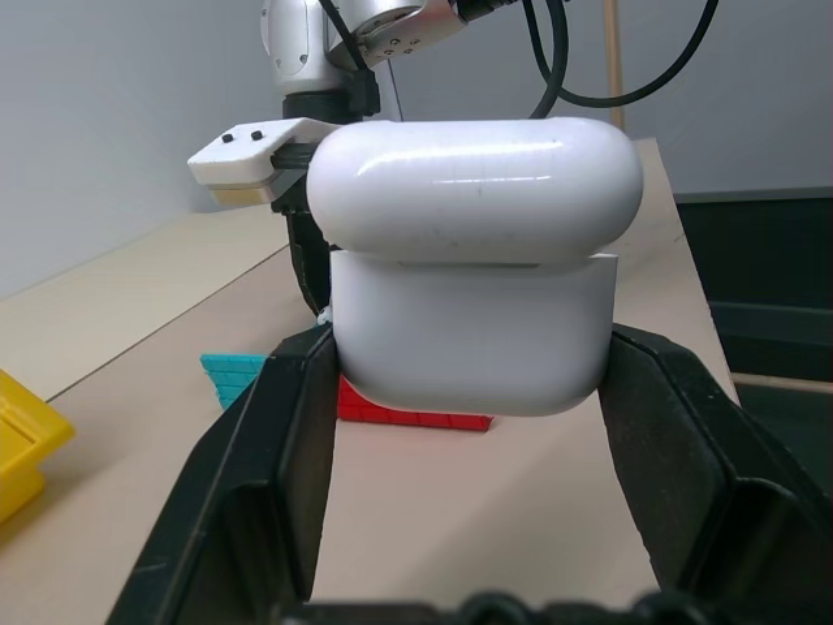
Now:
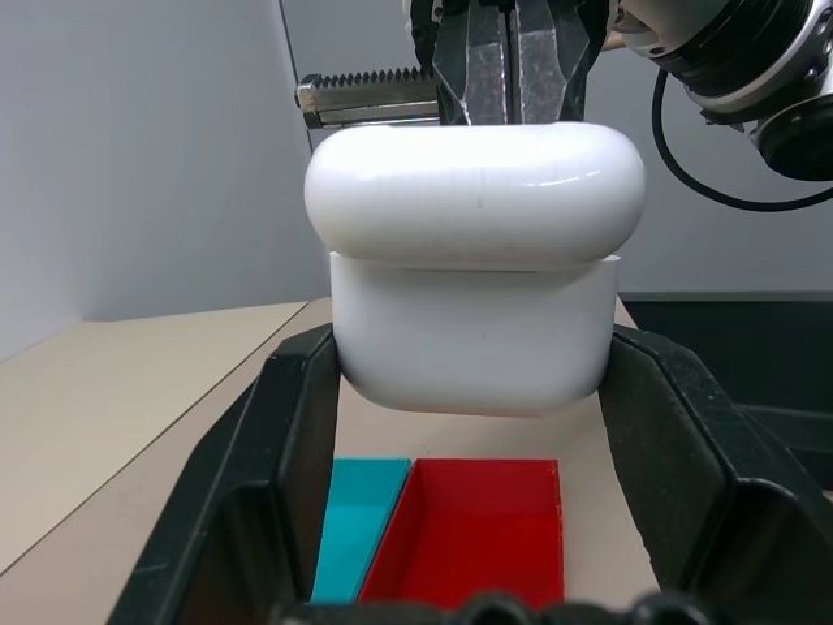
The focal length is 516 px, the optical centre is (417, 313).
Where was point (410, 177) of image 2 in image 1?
moved
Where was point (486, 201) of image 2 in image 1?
moved
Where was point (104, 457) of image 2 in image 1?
[211, 278]
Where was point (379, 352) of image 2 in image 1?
moved
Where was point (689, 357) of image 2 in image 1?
on the gripper
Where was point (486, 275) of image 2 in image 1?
moved
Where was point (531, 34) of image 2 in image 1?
out of view
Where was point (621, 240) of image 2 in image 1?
on the gripper
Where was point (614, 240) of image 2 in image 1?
on the gripper
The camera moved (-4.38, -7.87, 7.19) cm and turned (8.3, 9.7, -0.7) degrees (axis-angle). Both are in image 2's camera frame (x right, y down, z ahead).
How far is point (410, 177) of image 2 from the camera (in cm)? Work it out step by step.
In image 1: it moved, so can't triangulate
Depth ≈ 6.7 cm
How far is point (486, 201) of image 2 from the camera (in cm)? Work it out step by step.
In image 1: it moved, so can't triangulate
Depth ≈ 6.6 cm
